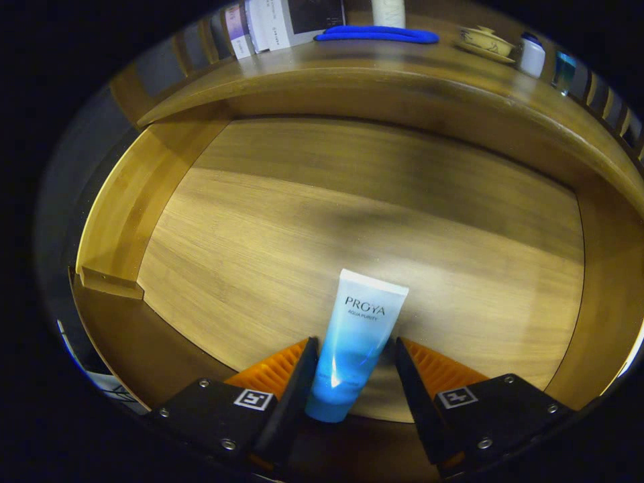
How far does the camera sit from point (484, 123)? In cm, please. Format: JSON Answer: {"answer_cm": 13.1}
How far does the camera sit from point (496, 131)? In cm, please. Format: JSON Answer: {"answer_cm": 13.1}
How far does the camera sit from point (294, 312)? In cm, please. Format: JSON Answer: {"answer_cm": 15.1}
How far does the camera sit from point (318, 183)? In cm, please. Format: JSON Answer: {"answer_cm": 18.8}
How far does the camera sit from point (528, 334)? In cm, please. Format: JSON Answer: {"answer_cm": 10.2}
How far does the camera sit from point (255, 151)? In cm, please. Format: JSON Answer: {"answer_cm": 22.4}
